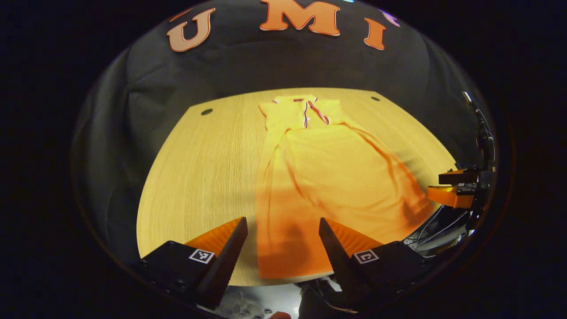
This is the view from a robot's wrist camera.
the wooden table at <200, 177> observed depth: 27.3 cm
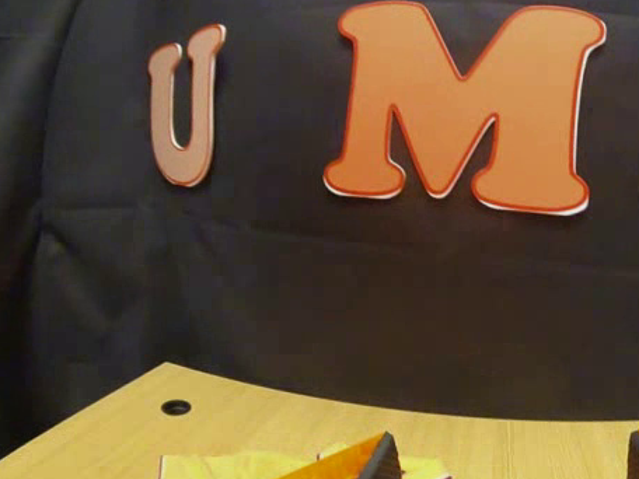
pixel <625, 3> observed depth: 39.1 cm
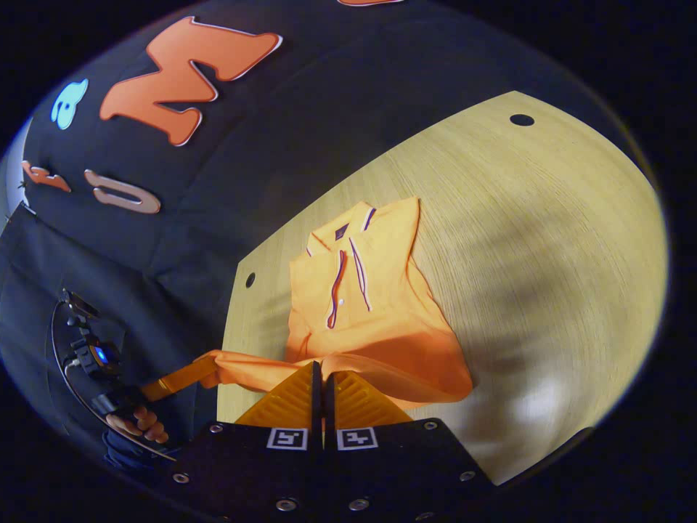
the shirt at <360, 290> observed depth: 33.7 cm
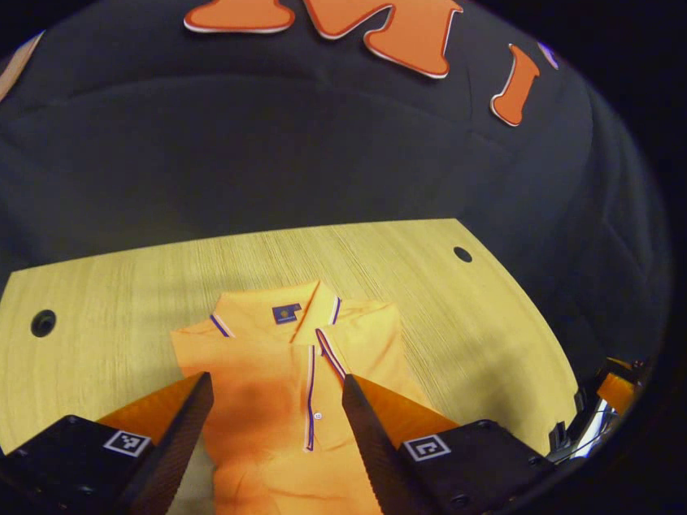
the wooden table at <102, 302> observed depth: 26.0 cm
